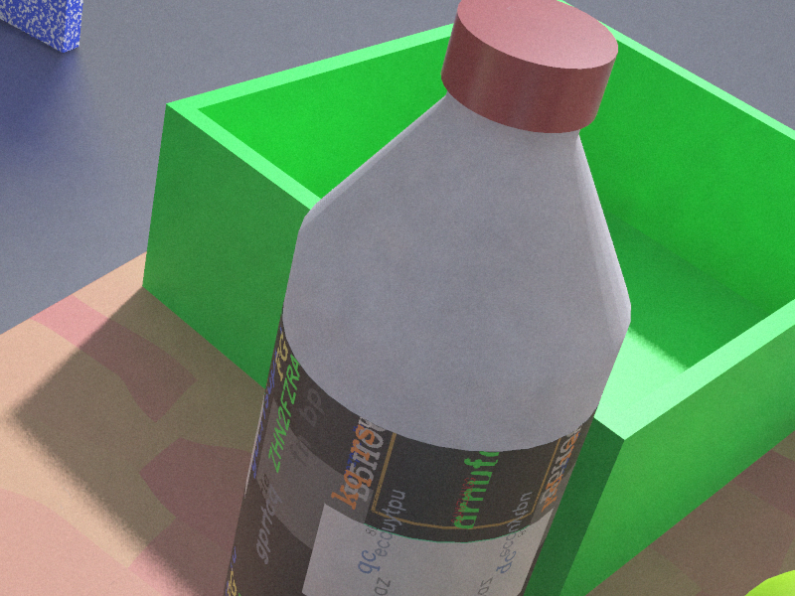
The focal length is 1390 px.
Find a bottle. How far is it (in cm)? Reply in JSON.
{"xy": [443, 333], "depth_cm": 25.3}
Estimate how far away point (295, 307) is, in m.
0.274
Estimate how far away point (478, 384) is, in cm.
25.5
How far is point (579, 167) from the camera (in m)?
0.260
